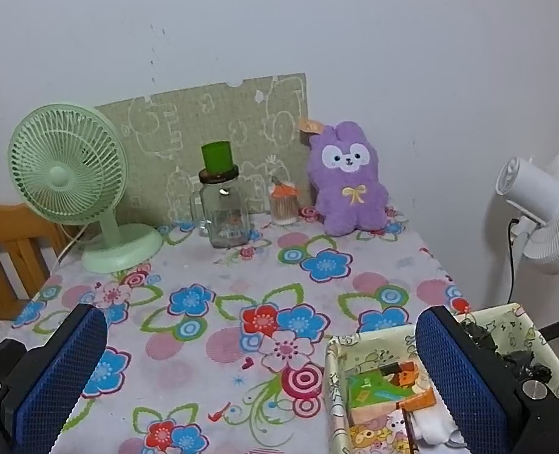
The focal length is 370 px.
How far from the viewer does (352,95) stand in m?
0.710

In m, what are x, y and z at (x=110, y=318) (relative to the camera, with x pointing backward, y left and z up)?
(-0.517, 0.254, -0.143)

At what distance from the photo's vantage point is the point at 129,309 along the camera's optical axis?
53.6cm

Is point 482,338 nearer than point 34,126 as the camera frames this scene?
Yes

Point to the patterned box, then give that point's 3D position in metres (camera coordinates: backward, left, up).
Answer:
[338, 429], at (-0.230, -0.042, -0.140)

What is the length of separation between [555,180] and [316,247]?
0.538 metres

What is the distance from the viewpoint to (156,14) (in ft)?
2.010

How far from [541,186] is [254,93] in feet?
2.038

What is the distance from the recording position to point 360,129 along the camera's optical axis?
2.354ft

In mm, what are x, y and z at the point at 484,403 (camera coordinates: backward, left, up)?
(-69, -46, -40)

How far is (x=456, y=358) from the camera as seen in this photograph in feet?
0.275

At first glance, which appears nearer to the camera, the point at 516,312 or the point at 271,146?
the point at 516,312

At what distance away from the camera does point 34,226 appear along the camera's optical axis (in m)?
0.747

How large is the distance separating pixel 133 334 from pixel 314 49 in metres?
0.595

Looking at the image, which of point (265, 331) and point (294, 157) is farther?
point (294, 157)

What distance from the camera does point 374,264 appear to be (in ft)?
1.898

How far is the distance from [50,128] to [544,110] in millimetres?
1060

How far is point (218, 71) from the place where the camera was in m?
0.674
